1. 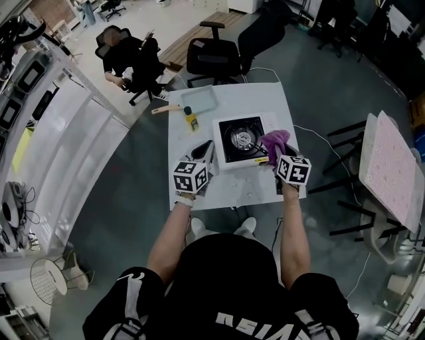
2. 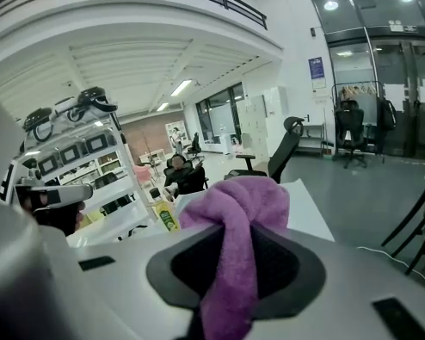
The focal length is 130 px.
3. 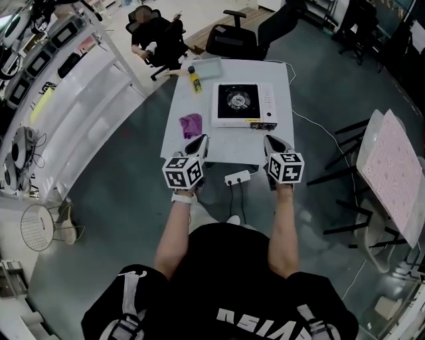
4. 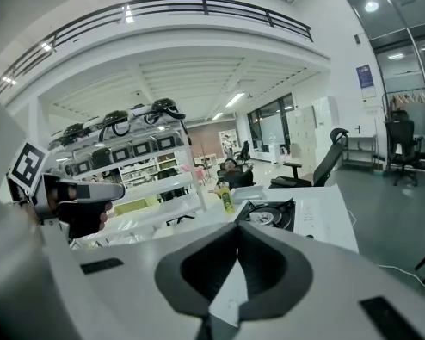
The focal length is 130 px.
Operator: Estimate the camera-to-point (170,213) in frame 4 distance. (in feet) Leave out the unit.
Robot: 5.6
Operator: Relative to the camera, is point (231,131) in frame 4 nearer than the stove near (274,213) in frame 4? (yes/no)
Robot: No.
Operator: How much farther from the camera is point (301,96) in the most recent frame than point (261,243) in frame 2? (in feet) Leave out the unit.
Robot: 8.7
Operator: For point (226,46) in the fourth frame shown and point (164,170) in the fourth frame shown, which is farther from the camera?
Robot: point (164,170) in the fourth frame shown
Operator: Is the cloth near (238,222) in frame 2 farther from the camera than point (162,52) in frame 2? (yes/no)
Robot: No.
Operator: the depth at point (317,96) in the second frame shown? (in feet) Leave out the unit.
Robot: 6.2
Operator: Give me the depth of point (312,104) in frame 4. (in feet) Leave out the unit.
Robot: 7.4
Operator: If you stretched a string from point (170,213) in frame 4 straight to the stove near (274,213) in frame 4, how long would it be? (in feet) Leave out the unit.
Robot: 5.1
